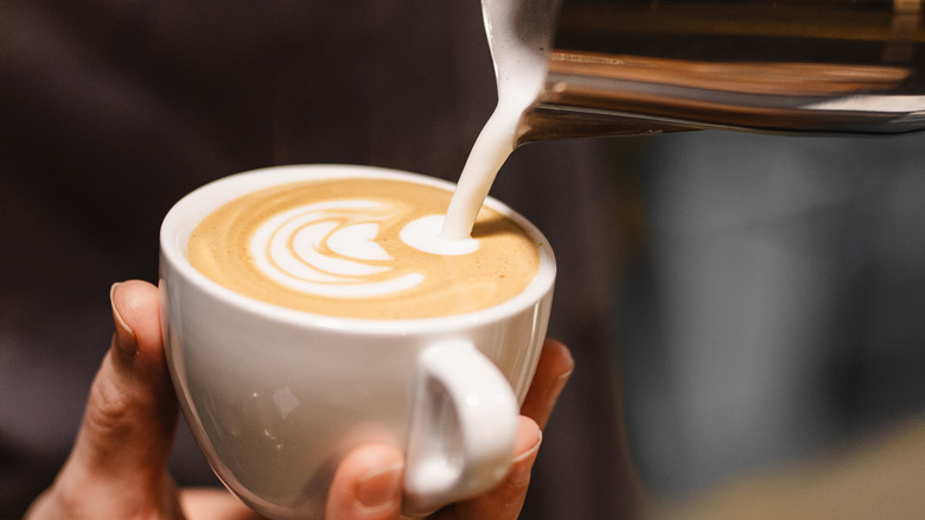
[request] the white ceramic cup at pixel (342,375) broader than 100 mm
Return a boolean.
[reply] False
[request] How long is the cup handle at pixel (458,427), measured along its longest visible side in millimetres? No need to be exact. Just the number.
[reply] 38
[request] Estimate depth: the white ceramic cup at pixel (342,375). I need it in millimetres. No need to be exact. Just the number.
[reply] 264
